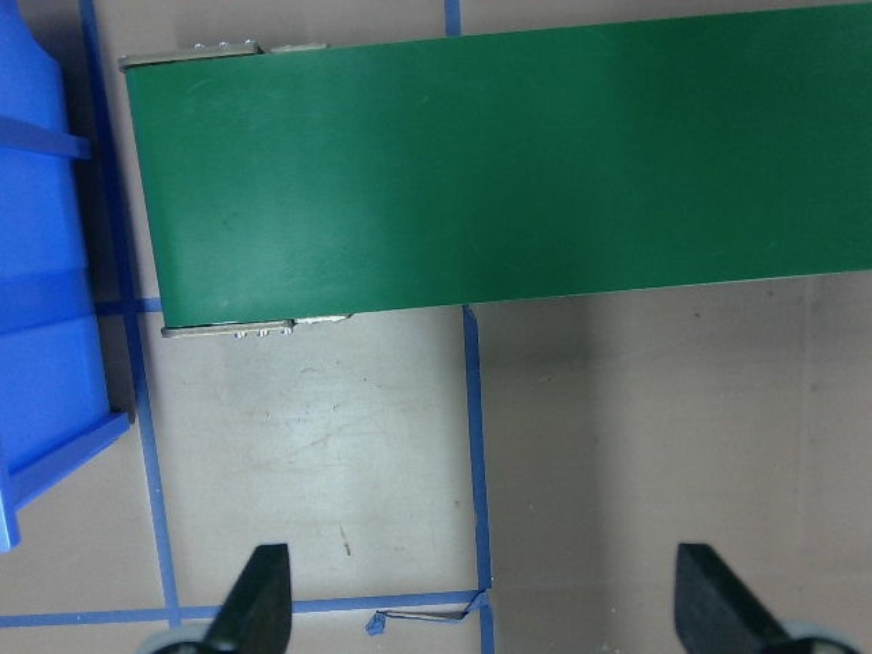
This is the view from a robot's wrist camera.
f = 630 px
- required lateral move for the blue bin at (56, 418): left
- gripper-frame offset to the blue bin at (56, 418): left: 24.9 cm / down: 2.3 cm / forward: 22.3 cm
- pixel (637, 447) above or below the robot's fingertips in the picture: above
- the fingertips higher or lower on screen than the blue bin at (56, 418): lower
